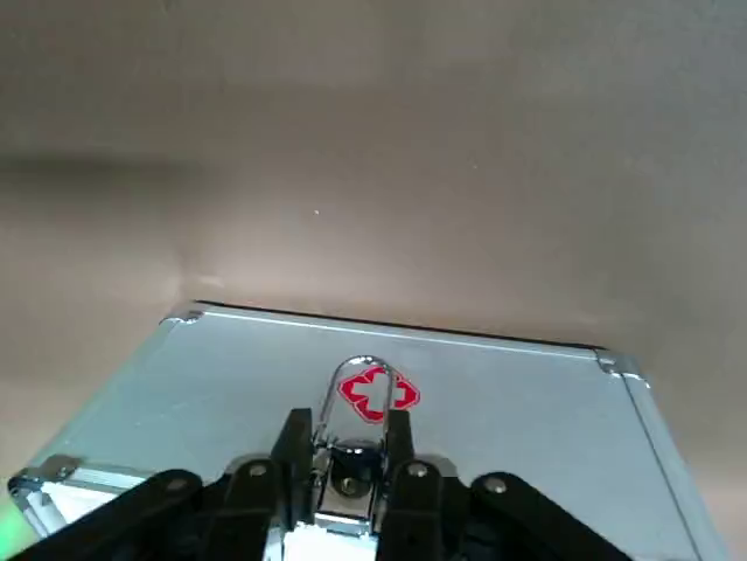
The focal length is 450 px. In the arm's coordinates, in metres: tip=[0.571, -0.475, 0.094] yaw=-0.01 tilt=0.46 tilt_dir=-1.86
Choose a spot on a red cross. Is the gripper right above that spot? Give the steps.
Red cross: pixel (406, 394)
Going straight down, the gripper lands at: (351, 433)
Gap right in the image ≈ 0.015 m
Gap up in the image ≈ -0.017 m, ignoring height (the point only appears above the landing spot because of the viewpoint)
Image right, in the arm's axes = (cos(yaw), sin(yaw)) = (cos(-0.01), sin(-0.01)) = (1.000, -0.010)
Image up, in the arm's axes = (-sin(yaw), cos(yaw)) = (0.010, 1.000)
Move = gap right × image right + gap up × image up = 0.015 × (1.000, -0.010) + (-0.017) × (0.010, 1.000) = (0.015, -0.017) m
Goal = tip + move = (0.571, -0.475) + (0.015, -0.017) = (0.586, -0.492) m
Length of the move = √(0.015² + (-0.017)²) = 0.023 m
Lined up (within 0.02 m)? 0.023 ≥ 0.02, so no
